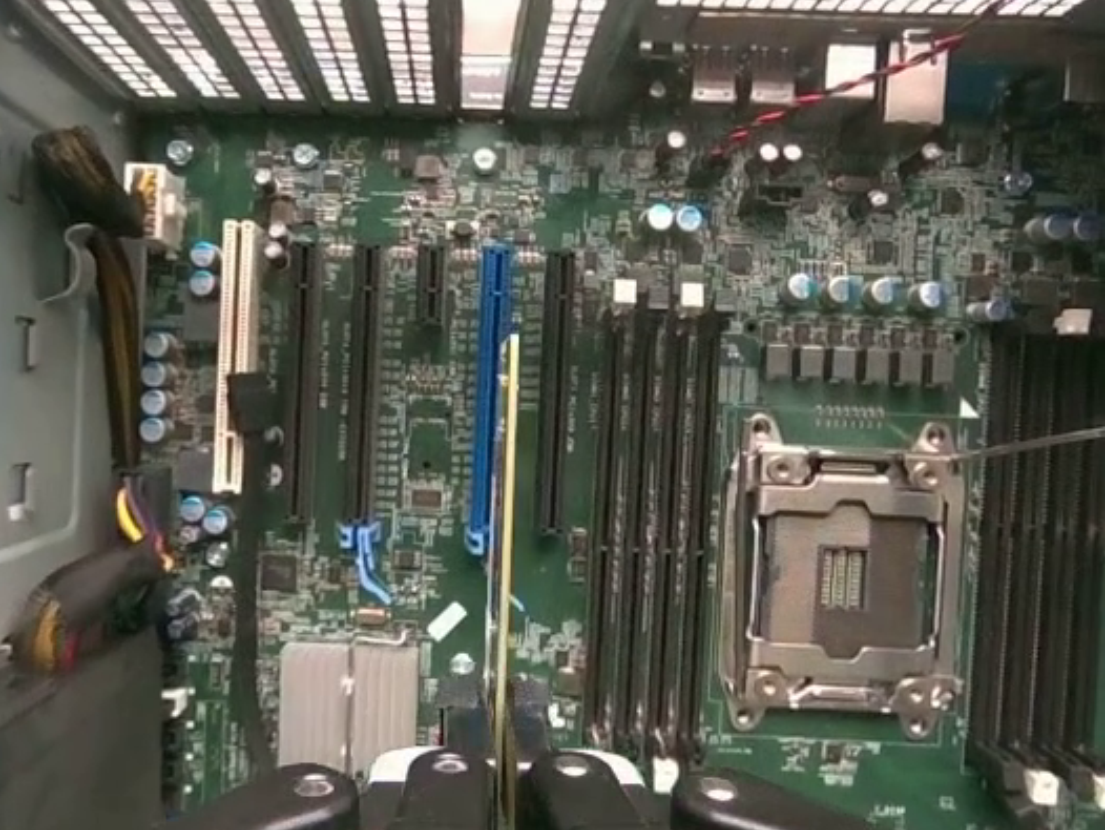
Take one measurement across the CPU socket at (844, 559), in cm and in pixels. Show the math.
Real size ≈ 8.4 cm
Opposite edges: (837, 709), (850, 447)
Size in the image = √((850 - 837)² + (709 - 447)²) = 262 px
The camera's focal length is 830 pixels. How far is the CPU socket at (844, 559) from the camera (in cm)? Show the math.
Depth = focal length · real size / size in the image = 830 · 8.4 / 262 = 26.6 cm
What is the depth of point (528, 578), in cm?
27.1
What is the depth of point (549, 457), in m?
0.262
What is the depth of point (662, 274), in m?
0.267
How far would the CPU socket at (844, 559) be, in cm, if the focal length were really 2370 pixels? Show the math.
Depth = focal length · real size / size in the image = 2370 · 8.4 / 262 = 76.0 cm
